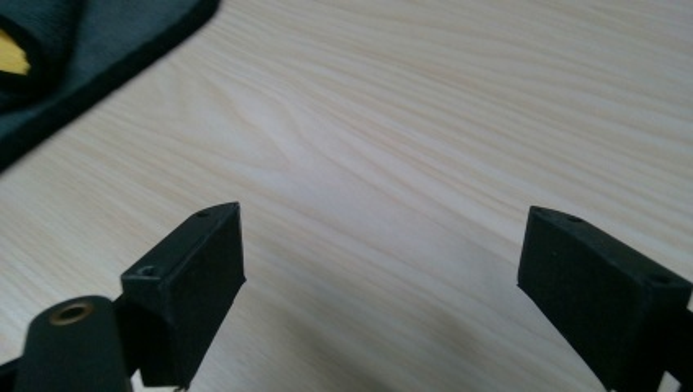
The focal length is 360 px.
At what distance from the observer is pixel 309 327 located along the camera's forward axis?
0.390ft

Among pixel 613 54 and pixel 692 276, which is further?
pixel 613 54

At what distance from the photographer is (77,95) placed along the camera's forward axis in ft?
0.54

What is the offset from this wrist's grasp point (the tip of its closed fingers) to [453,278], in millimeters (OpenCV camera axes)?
(30, 23, 16)

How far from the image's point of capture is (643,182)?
5.89 inches

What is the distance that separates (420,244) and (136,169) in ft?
0.40

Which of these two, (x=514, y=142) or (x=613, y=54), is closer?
(x=514, y=142)

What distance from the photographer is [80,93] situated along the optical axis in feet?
0.54

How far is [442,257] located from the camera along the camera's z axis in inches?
5.20

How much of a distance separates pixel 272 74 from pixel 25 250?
125mm

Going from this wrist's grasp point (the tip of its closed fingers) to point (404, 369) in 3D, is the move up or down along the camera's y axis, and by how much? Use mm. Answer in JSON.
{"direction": "down", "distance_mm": 49}

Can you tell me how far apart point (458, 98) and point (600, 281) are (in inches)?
4.78

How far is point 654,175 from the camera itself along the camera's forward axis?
15.1 cm

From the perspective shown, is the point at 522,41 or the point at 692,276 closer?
the point at 692,276

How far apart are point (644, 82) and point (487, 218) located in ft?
0.40

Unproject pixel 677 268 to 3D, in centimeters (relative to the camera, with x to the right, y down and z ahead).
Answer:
(12.3, 2.7, 13.1)

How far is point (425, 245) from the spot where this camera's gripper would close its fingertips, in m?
0.03

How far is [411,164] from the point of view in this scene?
6.01 inches

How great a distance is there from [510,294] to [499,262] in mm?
12

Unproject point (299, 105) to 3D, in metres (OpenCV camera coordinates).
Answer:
(-0.022, -0.043, 0.169)

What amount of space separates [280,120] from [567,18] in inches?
7.00

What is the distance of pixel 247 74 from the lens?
0.18m

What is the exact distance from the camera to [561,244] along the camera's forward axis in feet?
0.26

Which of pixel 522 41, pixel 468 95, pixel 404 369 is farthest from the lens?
pixel 522 41

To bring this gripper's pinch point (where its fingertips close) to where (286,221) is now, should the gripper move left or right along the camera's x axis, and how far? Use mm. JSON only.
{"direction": "left", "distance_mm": 32}

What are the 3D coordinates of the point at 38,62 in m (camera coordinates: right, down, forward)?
(-0.139, -0.060, 0.159)

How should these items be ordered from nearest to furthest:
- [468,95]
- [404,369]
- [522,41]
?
[404,369]
[468,95]
[522,41]
